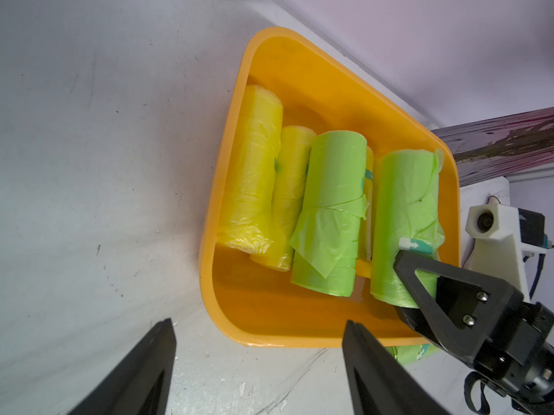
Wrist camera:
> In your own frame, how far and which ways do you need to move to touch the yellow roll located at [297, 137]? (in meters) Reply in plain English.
About 0.028 m right, 0.040 m up and 0.168 m forward.
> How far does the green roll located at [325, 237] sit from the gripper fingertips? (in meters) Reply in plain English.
Distance is 0.097 m.
